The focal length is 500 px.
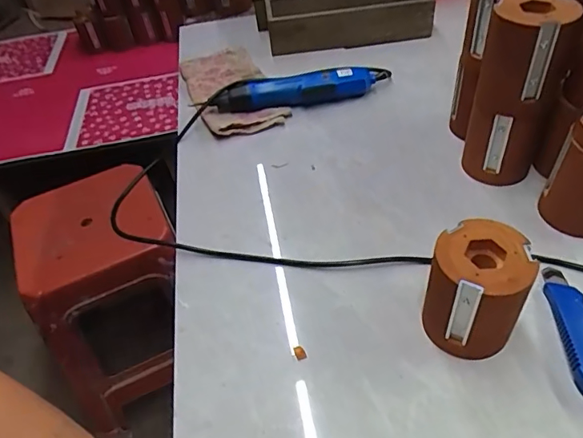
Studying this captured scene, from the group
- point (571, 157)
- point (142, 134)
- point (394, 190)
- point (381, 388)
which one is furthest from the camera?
point (142, 134)

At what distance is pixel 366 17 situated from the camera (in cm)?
84.7

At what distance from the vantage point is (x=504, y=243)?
406 millimetres

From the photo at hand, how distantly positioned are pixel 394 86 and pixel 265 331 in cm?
45.4

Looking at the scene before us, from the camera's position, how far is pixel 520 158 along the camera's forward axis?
57.1 cm

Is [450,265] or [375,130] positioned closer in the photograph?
[450,265]

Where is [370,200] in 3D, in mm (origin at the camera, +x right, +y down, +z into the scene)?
(95, -22, 593)

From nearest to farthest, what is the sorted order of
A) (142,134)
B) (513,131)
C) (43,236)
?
(513,131)
(43,236)
(142,134)

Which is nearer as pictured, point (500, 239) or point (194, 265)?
point (500, 239)

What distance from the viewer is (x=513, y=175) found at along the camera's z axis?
1.922ft

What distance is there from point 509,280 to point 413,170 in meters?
0.272

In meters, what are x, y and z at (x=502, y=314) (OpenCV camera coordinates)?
(0.174, 0.079, 0.409)

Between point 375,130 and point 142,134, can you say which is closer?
point 375,130

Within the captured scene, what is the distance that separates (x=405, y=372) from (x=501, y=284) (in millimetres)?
123

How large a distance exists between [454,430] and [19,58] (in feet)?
6.420

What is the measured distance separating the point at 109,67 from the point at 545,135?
134.9 centimetres

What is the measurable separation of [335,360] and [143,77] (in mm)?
1255

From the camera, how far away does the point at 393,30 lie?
2.784 ft

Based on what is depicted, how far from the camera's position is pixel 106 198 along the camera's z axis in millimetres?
1014

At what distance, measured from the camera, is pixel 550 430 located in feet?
1.288

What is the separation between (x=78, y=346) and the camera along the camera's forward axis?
1052 millimetres

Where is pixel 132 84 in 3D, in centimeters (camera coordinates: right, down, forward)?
(-46.4, -39.2, 144.6)

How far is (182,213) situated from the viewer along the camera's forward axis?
60.5cm
